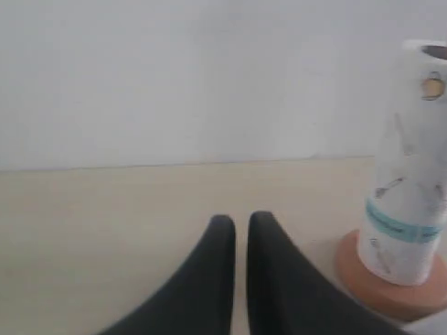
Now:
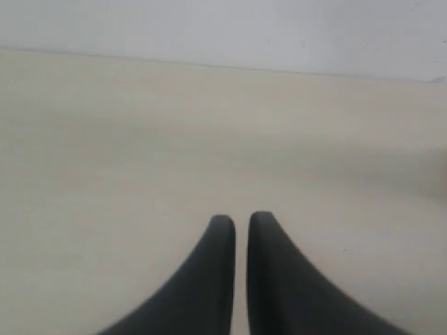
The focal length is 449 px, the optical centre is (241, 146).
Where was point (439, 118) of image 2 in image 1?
[320, 199]
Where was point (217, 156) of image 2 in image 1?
[101, 291]
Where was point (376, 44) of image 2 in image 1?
[256, 129]
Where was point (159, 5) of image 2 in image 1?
[30, 117]
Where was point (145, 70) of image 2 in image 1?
[21, 184]
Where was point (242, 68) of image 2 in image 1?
[129, 165]
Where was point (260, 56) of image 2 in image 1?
[145, 152]
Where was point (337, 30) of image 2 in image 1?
[219, 121]
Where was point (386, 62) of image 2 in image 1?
[268, 144]
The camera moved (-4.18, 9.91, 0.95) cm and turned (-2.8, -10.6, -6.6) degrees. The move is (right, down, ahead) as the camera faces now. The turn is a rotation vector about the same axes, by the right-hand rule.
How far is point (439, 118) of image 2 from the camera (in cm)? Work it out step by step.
Same point in image 1: (320, 199)
Lens distortion: small
Corrected for the turn = (320, 199) rotated by (2.8, 10.6, 6.6) degrees = (403, 193)
Parallax in y = 193 - 118 = 75 px
Pixels from centre = 193 - 146 = 47 px
Depth = (focal length × move down - pixels from centre × move ahead) / parallax = (449 × 9.91 - 47 × 0.95) / 75 = (4449.59 - 44.65) / 75 = 4404.94 / 75 = 58.7 cm
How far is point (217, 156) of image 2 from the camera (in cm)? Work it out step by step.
Same point in image 1: (101, 291)
Lens distortion: small
Corrected for the turn = (101, 291) rotated by (2.8, 10.6, 6.6) degrees = (176, 250)
Parallax in y = 250 - 156 = 94 px
Pixels from centre = 250 - 146 = 104 px
Depth = (focal length × move down - pixels from centre × move ahead) / parallax = (449 × 9.91 - 104 × 0.95) / 94 = (4449.59 - 98.8) / 94 = 4350.79 / 94 = 46.3 cm
